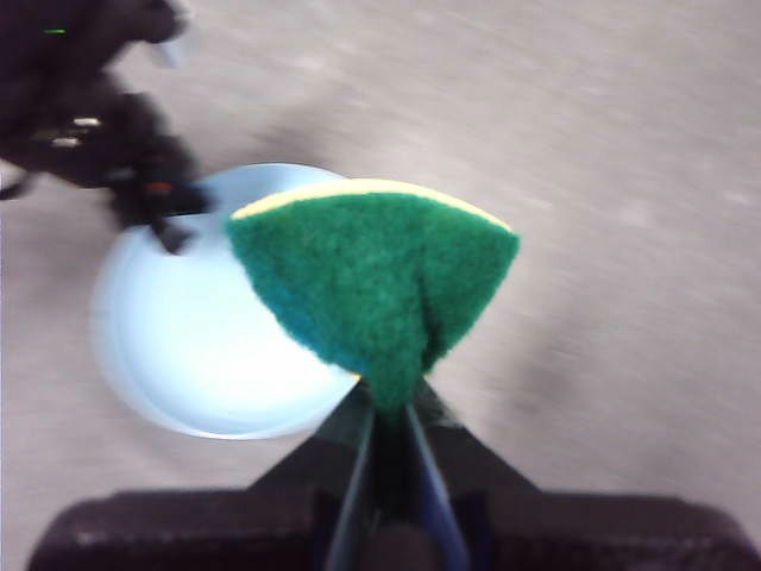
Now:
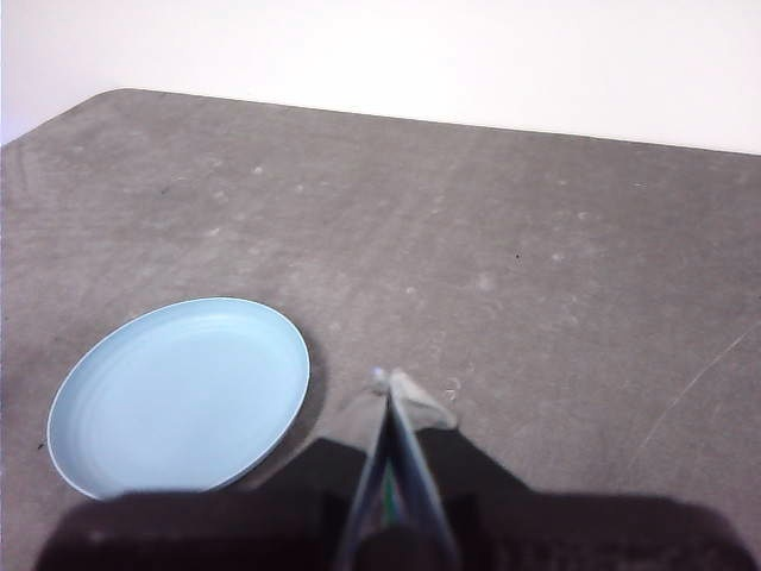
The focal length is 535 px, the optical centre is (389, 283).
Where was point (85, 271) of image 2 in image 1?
[157, 86]
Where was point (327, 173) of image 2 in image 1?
[463, 0]
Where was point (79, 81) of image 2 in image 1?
out of view
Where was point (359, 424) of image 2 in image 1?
on the gripper
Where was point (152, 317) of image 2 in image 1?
[235, 179]
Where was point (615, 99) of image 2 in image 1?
out of view
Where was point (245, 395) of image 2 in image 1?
hidden
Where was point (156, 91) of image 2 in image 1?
out of view
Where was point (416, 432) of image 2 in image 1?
on the gripper
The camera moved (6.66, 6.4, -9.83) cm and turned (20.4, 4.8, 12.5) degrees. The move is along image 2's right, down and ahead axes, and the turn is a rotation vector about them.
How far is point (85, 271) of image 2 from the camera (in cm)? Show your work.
In image 1: (157, 86)
Lens distortion: small
Corrected for the turn = (157, 86) rotated by (-20.4, -4.8, -12.5) degrees = (97, 338)
Disparity in y = 338 - 271 = 67 px
Pixels from centre = 338 - 283 = 55 px
Depth = (focal length × move down - pixels from centre × move ahead) / disparity = (535 × 6.4 - 55 × (-9.83)) / 67 = (3424 - (-540.65)) / 67 = 3964.65 / 67 = 59.2 cm
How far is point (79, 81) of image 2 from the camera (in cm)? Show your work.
In image 1: out of view, so can't triangulate
Depth by eye ≈ 99.7 cm
